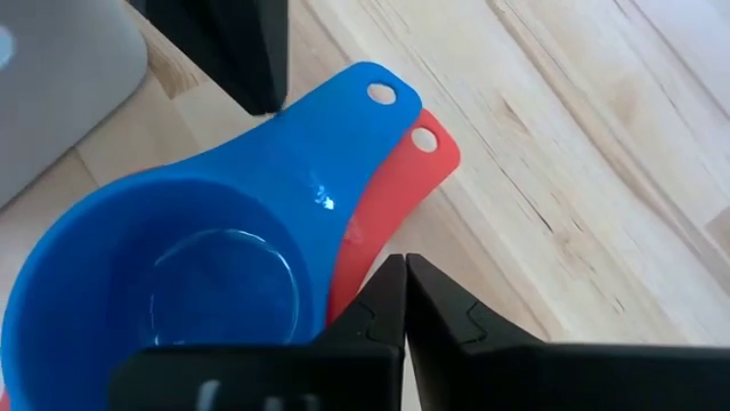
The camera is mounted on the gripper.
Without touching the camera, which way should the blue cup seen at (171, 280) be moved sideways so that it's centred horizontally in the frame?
right
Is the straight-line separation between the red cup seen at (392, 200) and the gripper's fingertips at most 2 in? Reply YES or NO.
YES
